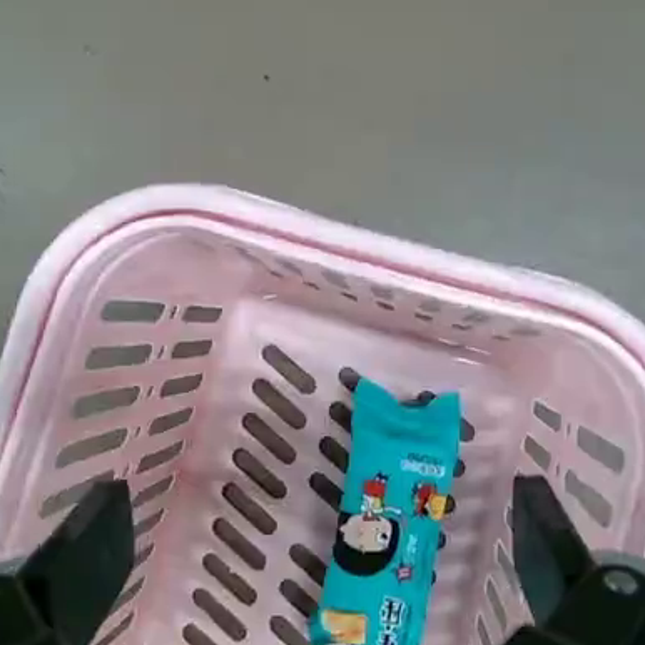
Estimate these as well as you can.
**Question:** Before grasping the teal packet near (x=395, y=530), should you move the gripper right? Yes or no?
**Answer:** yes

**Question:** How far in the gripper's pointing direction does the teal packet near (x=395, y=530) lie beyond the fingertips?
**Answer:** 12.0cm

